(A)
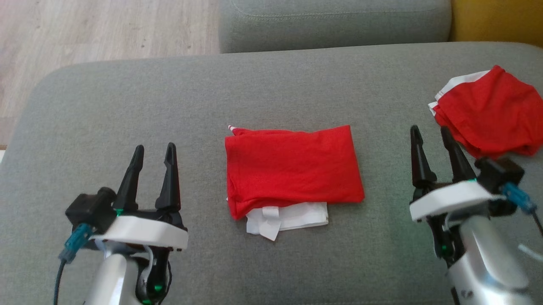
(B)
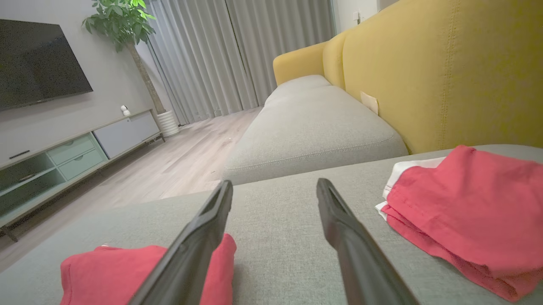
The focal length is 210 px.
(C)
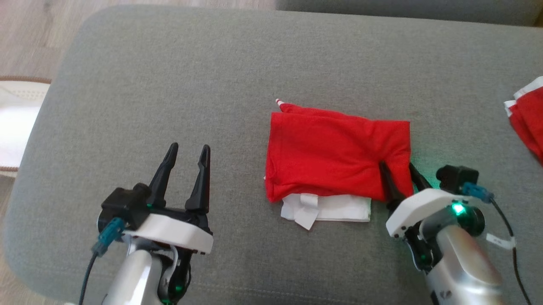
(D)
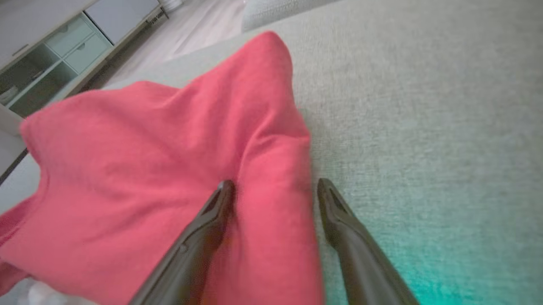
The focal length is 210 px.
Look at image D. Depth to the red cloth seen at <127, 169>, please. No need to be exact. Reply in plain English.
From the lens, the red cloth seen at <127, 169> is about 111 mm away.
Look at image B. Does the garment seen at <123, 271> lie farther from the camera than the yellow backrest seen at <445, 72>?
no
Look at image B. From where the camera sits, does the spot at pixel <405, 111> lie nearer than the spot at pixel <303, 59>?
yes
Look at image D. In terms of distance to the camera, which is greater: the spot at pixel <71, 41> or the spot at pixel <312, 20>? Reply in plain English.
From the camera's viewpoint, the farther of the spot at pixel <71, 41> and the spot at pixel <312, 20> is the spot at pixel <71, 41>.
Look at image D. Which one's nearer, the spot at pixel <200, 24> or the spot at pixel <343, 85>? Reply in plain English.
Between the spot at pixel <200, 24> and the spot at pixel <343, 85>, the one closer to the camera is the spot at pixel <343, 85>.
